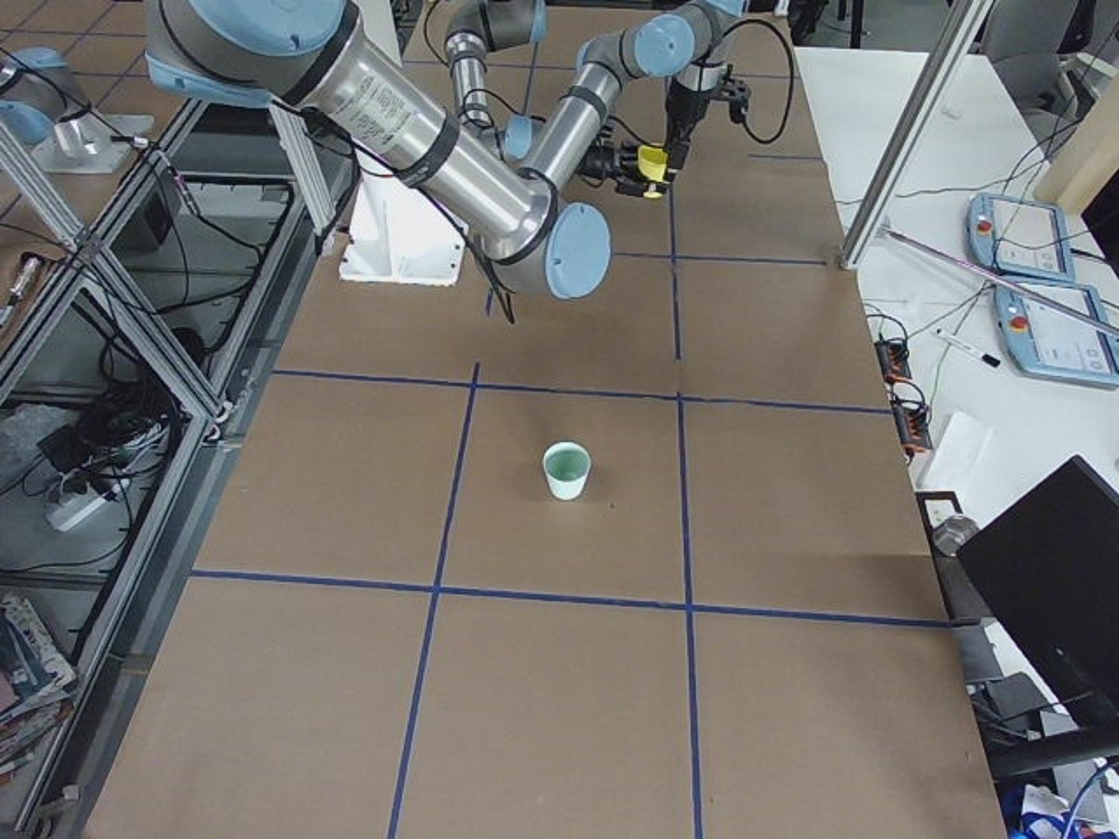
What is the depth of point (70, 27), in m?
2.12
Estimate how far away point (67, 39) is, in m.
2.08
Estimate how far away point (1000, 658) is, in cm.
105.0
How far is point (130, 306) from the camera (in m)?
1.70
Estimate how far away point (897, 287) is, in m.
1.56
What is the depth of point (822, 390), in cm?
124.9
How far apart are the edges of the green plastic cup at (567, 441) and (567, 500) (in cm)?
10.2
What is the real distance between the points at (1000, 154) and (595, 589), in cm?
179.9
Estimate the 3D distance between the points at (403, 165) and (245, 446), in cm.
70.3
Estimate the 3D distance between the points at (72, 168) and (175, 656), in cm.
141.3
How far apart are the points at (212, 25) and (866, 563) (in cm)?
109.9
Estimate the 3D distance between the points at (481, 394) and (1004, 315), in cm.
120.4
